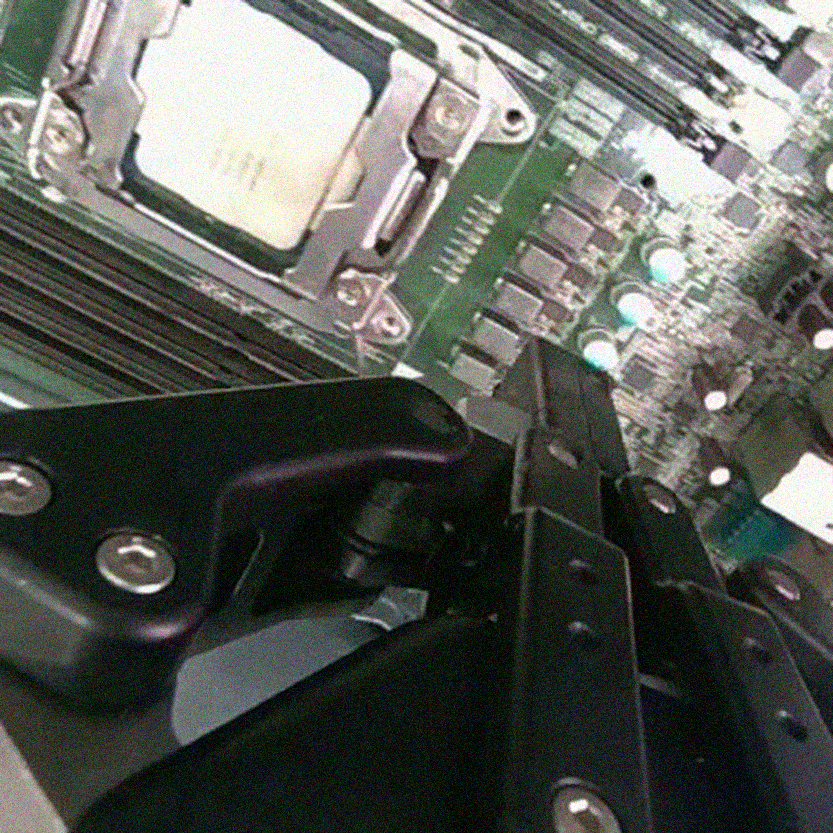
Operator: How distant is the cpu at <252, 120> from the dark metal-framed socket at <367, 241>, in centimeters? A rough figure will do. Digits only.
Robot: 3
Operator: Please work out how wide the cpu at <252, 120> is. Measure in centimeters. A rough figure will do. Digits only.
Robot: 4
